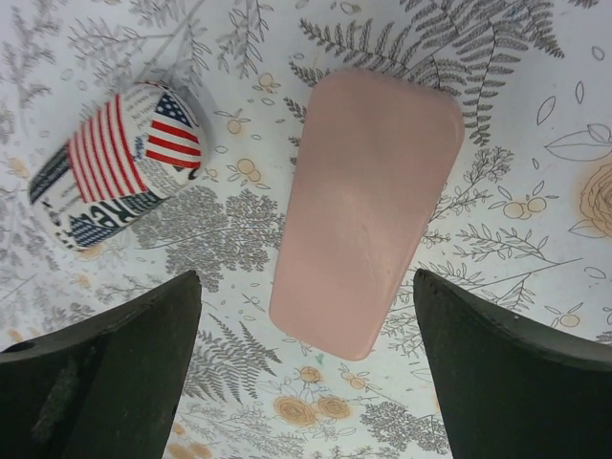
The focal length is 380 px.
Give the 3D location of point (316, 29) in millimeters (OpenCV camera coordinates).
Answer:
(3, -97, 177)

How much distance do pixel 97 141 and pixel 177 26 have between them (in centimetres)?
7.7

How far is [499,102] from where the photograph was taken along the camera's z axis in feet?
0.552

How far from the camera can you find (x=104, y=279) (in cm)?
32.7

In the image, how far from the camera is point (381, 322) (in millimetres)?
213

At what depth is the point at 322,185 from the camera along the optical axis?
18.2 cm

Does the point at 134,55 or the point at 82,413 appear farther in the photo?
the point at 134,55

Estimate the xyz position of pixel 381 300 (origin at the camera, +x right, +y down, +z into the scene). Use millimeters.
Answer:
(39, 37, 205)

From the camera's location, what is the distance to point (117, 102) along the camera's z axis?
0.647 ft

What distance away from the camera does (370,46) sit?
174mm

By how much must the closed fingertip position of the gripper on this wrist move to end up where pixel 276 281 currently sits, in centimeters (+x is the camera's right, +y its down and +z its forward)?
(-1.8, 0.9, 7.4)

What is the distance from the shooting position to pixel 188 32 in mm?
197

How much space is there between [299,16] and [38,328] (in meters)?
0.430

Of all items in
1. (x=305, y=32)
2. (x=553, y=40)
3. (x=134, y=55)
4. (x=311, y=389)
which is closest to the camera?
(x=553, y=40)

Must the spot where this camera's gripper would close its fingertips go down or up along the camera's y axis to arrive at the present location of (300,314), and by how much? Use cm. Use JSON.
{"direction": "down", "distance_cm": 3.0}

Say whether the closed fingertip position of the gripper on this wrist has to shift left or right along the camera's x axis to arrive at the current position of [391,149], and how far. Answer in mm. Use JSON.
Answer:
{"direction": "right", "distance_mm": 38}

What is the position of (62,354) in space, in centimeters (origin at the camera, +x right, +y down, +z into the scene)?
(-4.7, 2.3, 7.0)

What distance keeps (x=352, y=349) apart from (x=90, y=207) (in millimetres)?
183

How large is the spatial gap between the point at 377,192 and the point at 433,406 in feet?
0.620

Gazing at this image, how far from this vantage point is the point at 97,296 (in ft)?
1.129

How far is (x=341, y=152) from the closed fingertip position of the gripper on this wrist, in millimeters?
63

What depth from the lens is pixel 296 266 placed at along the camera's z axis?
212 mm

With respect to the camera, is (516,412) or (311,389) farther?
(311,389)

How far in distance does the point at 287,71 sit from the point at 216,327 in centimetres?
21.1

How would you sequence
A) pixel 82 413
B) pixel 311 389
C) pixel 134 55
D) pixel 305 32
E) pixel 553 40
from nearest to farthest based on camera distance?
pixel 82 413
pixel 553 40
pixel 305 32
pixel 134 55
pixel 311 389

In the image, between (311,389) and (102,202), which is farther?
(311,389)

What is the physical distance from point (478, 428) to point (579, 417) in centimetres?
4.0
